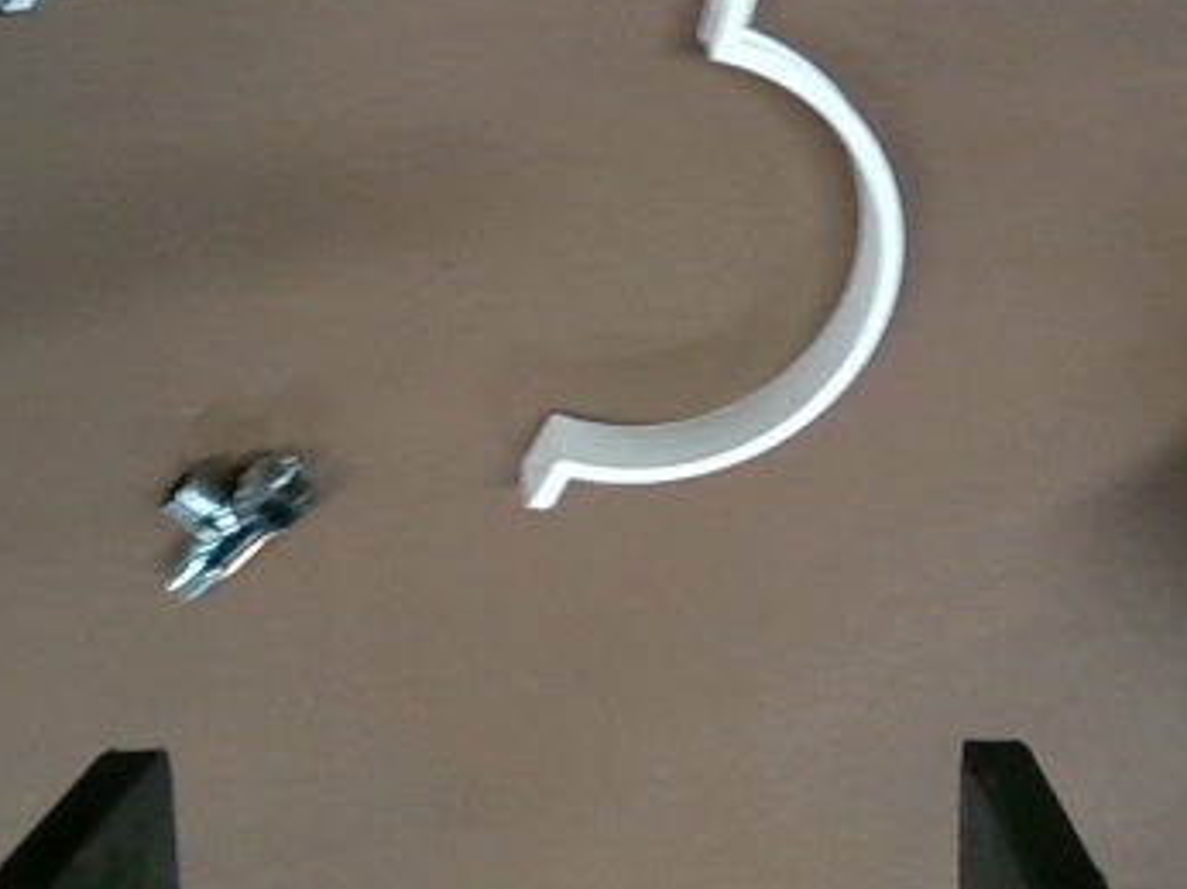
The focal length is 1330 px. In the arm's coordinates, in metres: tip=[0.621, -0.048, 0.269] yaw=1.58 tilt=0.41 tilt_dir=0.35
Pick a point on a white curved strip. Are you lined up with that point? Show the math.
White curved strip: at (879, 259)
Where the gripper would land: (491, 72)
Offset right in the image ≈ 0.120 m
Offset up in the image ≈ -0.066 m
Image right, in the arm's axes = (cos(yaw), sin(yaw)) = (cos(1.58), sin(1.58)) = (-0.009, 1.000)
Image up, in the arm's axes = (-sin(yaw), cos(yaw)) = (-1.000, -0.009)
Move = offset right × image right + offset up × image up = 0.120 × (-0.009, 1.000) + (-0.066) × (-1.000, -0.009) = (0.065, 0.121) m
Target = tip + move = (0.621, -0.048) + (0.065, 0.121) = (0.686, 0.073) m
Distance to move = √(0.065² + 0.121²) = 0.137 m
Lined up (within 0.02 m)? 0.137 ≥ 0.02, so no
